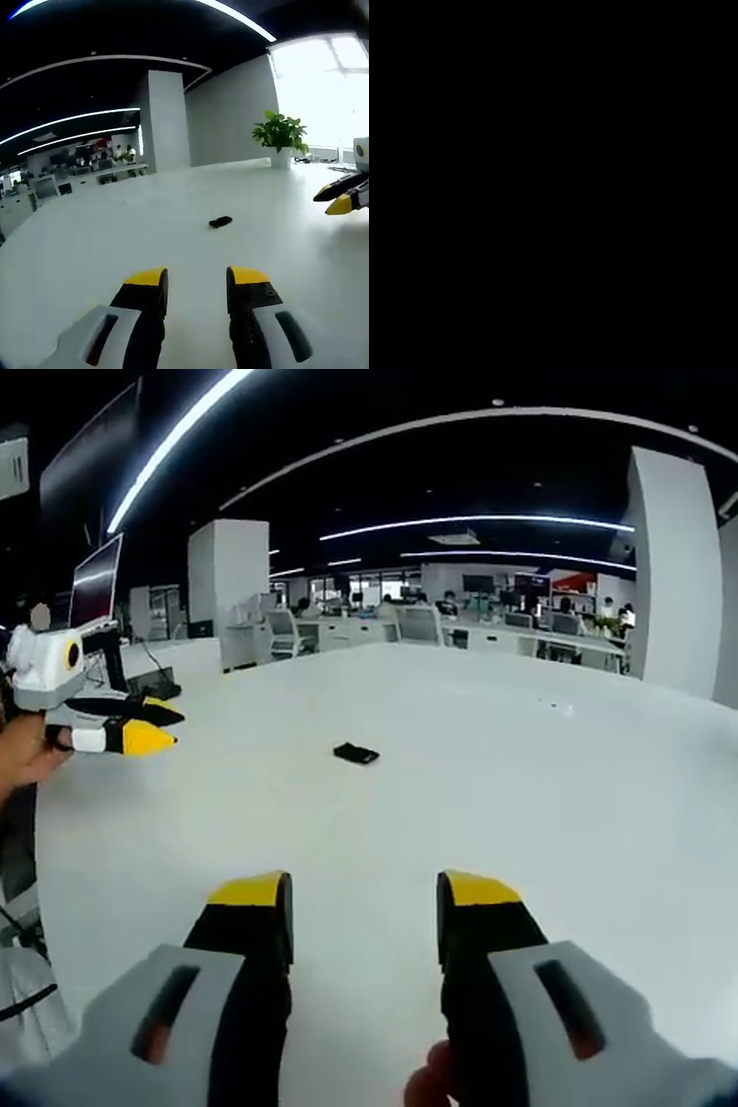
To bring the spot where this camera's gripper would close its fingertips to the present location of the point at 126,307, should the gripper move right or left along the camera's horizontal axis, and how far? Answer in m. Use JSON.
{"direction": "left", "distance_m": 0.031}

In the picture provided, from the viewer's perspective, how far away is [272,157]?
2.897 feet

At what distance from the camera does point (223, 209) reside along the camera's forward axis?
350 mm

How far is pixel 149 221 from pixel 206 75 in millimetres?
3379

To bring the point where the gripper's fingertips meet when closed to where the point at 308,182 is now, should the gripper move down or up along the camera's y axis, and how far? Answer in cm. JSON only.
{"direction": "up", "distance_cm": 7.2}

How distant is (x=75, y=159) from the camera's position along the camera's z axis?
3.920 m

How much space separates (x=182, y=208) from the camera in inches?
15.46

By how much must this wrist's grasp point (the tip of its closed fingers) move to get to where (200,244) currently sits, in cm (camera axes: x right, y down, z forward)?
(2.1, 3.1, 10.6)

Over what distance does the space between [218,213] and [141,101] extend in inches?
119.06

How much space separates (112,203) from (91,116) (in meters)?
4.894

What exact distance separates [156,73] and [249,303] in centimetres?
309.6

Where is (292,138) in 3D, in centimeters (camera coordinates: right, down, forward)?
(60.4, -27.3, 75.0)

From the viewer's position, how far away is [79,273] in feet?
0.553

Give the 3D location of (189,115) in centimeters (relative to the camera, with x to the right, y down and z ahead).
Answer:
(10.4, -161.5, 359.4)

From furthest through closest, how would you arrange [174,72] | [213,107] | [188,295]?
[213,107]
[174,72]
[188,295]

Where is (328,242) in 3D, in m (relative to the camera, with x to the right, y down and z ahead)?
(0.212, 0.082, 0.158)

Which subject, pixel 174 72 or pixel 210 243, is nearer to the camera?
pixel 210 243

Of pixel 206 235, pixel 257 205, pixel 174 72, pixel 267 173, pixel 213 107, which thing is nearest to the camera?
pixel 206 235

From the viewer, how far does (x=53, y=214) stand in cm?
44.5

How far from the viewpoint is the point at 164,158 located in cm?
275.0

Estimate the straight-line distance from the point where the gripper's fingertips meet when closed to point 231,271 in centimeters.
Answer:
4.0

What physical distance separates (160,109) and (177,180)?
2220 mm

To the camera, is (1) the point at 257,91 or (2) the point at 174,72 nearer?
(1) the point at 257,91

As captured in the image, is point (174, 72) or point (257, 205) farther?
point (174, 72)

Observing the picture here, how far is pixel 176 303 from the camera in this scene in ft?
0.416

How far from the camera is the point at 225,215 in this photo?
0.317 meters

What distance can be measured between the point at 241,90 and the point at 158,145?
170.7 cm
